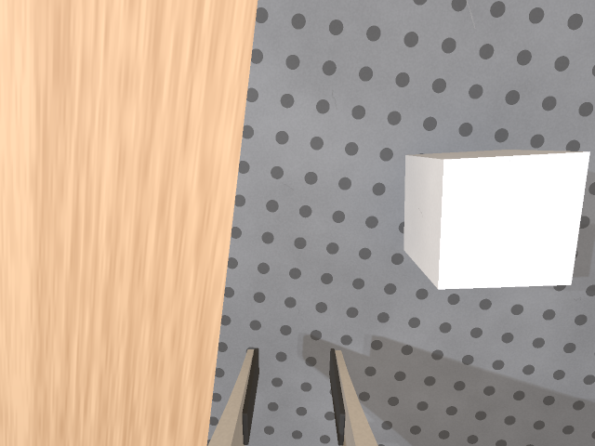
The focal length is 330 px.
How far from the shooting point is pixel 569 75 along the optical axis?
0.12 m

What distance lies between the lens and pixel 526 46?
12.2cm

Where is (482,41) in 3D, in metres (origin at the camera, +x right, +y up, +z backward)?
(0.068, 0.066, -0.122)

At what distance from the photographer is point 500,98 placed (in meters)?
0.13

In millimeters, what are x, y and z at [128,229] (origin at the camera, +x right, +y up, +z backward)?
(-73, -3, -145)

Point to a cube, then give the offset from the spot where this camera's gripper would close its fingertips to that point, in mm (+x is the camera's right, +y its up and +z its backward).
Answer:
(495, 216), offset (59, 54, 30)

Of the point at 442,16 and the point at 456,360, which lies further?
the point at 456,360

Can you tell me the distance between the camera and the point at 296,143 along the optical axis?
0.13 meters

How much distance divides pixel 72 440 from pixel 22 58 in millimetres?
182

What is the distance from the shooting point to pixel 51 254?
14.9cm

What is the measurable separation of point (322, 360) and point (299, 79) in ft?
0.40

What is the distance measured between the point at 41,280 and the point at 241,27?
140 millimetres

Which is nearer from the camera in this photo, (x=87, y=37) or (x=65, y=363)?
(x=87, y=37)

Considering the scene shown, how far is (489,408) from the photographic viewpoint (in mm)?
158

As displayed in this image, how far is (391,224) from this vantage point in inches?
5.48

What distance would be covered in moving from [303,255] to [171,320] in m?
0.07

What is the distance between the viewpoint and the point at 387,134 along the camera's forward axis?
13.1 centimetres
